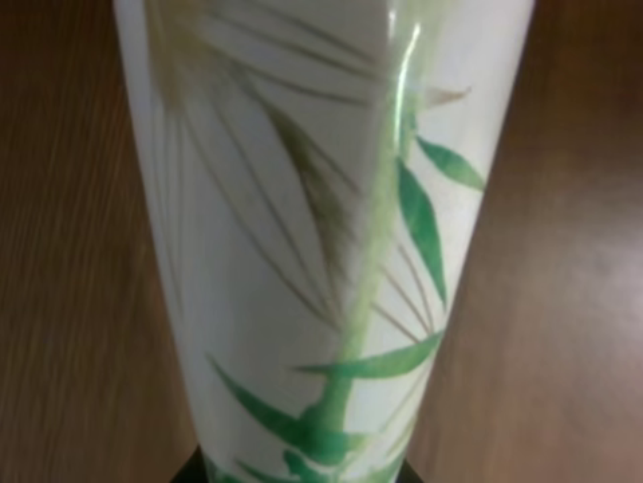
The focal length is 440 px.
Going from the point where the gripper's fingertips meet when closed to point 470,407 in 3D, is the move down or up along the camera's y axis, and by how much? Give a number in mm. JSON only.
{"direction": "down", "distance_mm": 38}

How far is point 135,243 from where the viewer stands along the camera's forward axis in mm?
204

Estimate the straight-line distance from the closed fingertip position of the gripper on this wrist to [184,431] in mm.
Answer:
128

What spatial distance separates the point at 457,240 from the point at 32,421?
21.7 cm

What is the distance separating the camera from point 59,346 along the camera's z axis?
0.661 feet

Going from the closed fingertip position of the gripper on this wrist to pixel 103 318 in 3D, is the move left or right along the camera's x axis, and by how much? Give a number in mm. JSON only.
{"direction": "left", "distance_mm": 98}

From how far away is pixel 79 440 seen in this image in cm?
19.8

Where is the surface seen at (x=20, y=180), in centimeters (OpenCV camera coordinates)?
(-15.1, -3.1, 20.8)

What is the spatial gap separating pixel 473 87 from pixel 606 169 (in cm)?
6.9

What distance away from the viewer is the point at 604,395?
192 mm

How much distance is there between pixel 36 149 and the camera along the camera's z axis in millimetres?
209

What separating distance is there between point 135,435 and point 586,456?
199mm

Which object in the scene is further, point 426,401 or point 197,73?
point 426,401

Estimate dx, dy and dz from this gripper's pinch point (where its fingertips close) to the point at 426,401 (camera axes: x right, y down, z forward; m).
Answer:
(0.052, 0.036, 0.100)

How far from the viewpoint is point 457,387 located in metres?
0.194

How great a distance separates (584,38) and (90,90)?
0.237 metres

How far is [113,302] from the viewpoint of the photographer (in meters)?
0.202

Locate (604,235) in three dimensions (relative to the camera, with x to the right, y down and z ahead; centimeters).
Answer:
(12.4, -0.3, 19.7)

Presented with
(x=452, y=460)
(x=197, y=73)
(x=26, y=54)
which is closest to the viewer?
(x=197, y=73)

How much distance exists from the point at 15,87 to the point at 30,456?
183 mm

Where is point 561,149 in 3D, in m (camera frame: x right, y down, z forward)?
(0.108, -0.041, 0.201)

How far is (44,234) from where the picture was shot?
206mm

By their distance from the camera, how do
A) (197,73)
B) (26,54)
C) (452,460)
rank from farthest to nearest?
(26,54) > (452,460) > (197,73)

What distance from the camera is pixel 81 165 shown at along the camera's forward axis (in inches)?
8.18

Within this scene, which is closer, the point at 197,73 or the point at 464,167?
the point at 197,73
